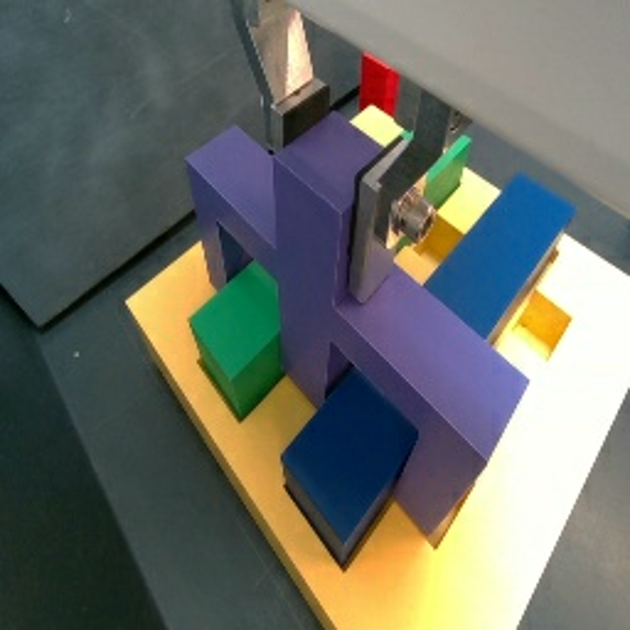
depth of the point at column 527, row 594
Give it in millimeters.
around 157 millimeters
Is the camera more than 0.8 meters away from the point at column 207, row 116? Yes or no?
no
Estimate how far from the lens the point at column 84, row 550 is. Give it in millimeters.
around 188 millimeters
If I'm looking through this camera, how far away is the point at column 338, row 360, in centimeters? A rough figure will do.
around 17 centimeters
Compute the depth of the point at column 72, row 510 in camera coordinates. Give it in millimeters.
around 200 millimeters
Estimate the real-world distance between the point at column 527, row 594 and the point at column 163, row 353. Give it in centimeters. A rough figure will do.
around 20 centimeters
